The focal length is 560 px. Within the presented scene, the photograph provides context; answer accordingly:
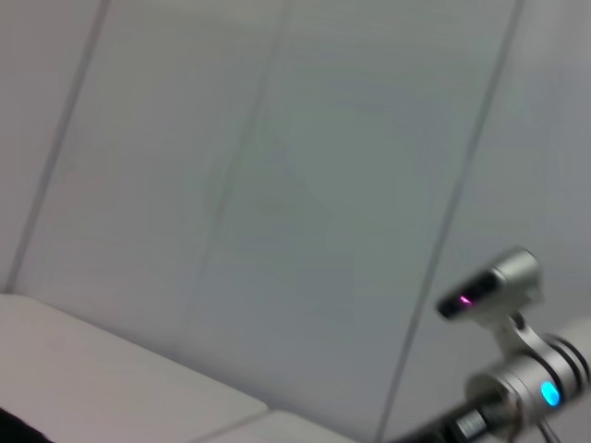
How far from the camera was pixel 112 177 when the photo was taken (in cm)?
107.0

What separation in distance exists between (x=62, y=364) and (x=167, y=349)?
21.8 cm

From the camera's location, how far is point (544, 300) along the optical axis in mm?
788

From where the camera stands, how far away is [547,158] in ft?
2.65

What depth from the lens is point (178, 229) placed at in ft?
3.31

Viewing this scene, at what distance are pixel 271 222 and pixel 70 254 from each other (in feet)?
1.35

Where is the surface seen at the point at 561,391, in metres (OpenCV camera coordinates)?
(0.226, 0.139, 0.471)

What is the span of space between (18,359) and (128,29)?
0.65 m

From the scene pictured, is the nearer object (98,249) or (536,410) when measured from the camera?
(536,410)

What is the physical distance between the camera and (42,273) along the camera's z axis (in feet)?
3.59

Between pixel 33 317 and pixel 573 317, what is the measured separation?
0.85 metres

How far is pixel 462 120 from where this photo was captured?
0.85 metres

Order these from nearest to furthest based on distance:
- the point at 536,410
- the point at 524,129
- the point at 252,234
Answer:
1. the point at 536,410
2. the point at 524,129
3. the point at 252,234

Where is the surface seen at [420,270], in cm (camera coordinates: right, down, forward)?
(19.9, 7.0, 85.3)

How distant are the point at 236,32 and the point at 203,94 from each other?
0.12 metres

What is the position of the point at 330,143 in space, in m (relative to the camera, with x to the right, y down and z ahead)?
(0.067, -0.135, 0.927)

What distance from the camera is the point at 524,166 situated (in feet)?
2.68

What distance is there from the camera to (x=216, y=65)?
3.339 ft

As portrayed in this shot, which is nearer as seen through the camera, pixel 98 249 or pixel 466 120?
pixel 466 120

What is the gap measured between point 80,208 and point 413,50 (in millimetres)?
670

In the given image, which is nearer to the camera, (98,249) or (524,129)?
(524,129)

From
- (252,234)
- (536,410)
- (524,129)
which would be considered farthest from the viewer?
(252,234)

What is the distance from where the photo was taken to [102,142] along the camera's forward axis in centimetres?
108.6
